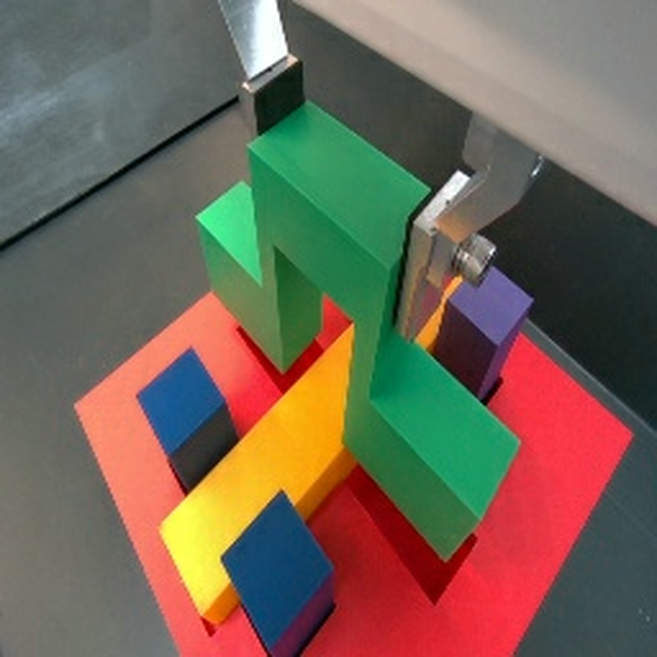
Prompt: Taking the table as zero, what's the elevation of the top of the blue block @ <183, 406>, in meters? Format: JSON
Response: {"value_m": 0.108}

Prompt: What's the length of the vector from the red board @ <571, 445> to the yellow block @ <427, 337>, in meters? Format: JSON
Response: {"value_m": 0.091}

